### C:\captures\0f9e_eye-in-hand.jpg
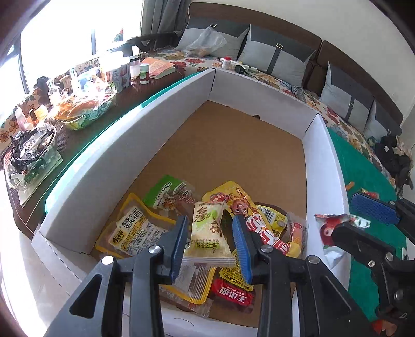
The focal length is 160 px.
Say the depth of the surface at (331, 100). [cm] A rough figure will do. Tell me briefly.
It's 91 cm away.
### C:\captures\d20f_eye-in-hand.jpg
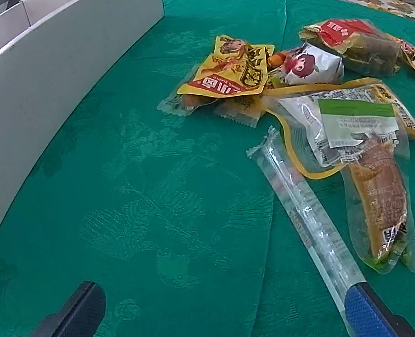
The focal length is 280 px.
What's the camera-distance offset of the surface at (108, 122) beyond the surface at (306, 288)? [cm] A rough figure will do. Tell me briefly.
11 cm behind.
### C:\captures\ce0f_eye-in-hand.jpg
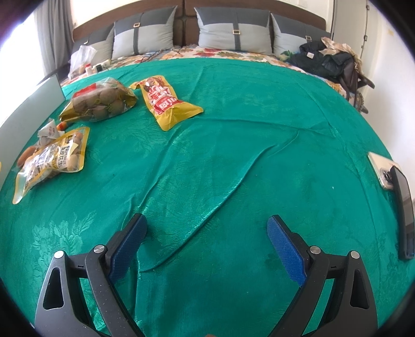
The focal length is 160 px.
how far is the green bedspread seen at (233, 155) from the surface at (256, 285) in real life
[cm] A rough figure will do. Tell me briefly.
Around 12 cm, point to point.
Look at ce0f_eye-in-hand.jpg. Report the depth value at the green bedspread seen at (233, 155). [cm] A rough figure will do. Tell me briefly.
Around 16 cm.
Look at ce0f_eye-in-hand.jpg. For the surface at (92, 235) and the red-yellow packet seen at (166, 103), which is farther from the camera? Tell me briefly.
The red-yellow packet seen at (166, 103) sits farther back.
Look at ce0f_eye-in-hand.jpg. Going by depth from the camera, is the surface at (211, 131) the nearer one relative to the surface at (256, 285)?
no
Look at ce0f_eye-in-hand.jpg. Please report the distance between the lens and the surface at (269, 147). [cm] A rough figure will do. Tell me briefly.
Depth: 16 cm.
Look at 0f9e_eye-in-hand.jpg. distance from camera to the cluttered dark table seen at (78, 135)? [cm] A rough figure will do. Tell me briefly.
The depth is 35 cm.
